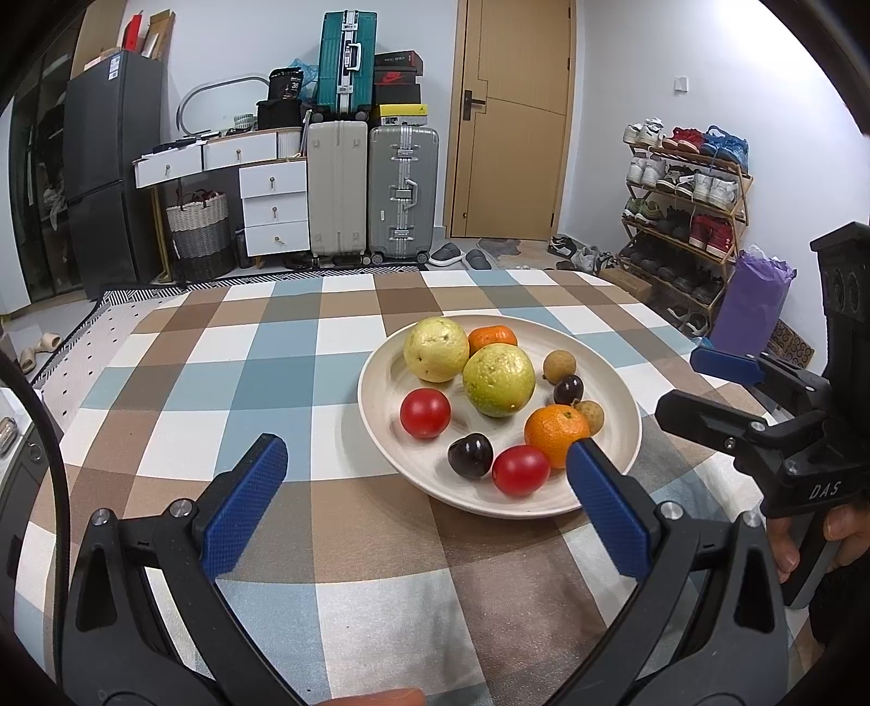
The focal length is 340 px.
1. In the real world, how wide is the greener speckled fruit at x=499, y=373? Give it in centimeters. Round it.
Approx. 5 cm
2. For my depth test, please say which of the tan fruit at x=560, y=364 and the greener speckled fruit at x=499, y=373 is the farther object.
The tan fruit
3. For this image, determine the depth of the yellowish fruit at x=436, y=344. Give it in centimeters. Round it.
Approx. 26 cm
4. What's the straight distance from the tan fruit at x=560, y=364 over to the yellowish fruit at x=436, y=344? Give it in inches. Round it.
Approx. 4 in
